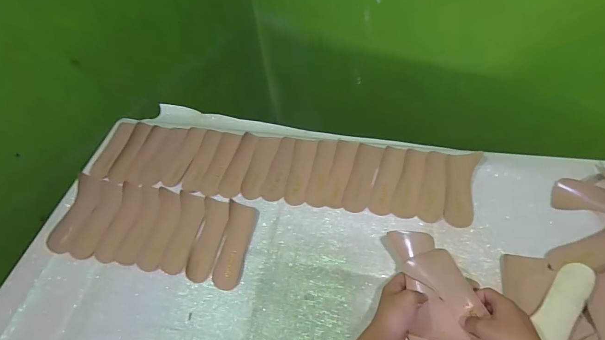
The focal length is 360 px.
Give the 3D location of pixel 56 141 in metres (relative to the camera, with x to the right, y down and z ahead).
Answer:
(-0.596, -0.068, 0.871)

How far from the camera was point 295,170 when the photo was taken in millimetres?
680

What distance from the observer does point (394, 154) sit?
0.68m

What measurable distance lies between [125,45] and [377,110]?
78.5 centimetres

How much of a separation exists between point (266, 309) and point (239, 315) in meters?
0.04

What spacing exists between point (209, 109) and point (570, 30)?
107.3cm

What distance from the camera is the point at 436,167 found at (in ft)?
2.17

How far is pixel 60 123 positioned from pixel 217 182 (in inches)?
18.39

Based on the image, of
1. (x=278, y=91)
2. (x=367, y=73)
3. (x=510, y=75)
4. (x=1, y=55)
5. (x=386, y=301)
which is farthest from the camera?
(x=278, y=91)

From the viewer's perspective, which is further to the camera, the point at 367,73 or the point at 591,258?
the point at 367,73

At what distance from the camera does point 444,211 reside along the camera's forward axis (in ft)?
2.01

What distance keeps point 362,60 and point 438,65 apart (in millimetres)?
241

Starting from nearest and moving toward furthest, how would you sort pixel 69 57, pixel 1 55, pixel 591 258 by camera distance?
pixel 591 258, pixel 1 55, pixel 69 57

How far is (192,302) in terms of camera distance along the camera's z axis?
0.55 metres

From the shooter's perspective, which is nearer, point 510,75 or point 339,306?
point 339,306

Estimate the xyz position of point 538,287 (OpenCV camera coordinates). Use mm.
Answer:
(331, 165, 509)

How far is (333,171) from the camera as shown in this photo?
26.45 inches

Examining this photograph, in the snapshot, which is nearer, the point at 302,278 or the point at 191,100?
the point at 302,278

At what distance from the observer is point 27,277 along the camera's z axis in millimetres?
586

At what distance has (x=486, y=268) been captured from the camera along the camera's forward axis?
1.820 ft

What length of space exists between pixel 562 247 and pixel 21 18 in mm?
1053

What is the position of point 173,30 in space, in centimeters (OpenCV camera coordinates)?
(-39.0, -42.3, 109.5)

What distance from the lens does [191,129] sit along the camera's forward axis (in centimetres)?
75.6
